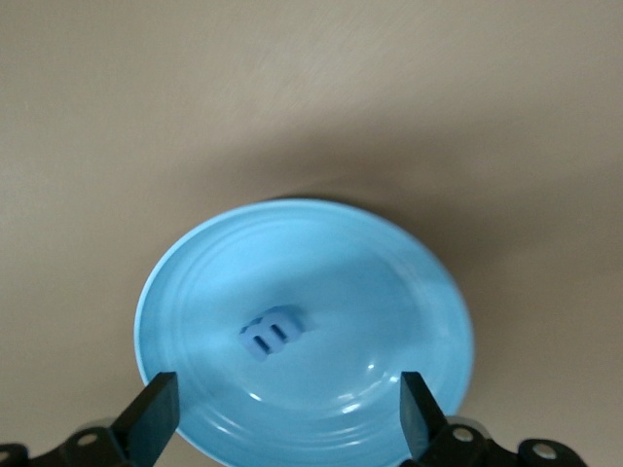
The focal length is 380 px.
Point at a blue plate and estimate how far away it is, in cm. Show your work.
Pixel: (322, 282)
Edges: (133, 333), (472, 333)
Span in the image = 472 - 133 = 339 px
Real span ≈ 19.4 cm
Distance = focal length * real span / span in the image = 380 * 19.4 / 339 = 21.7 cm
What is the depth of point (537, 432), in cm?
26.0
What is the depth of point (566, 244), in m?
0.216
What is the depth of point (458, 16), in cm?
18.3
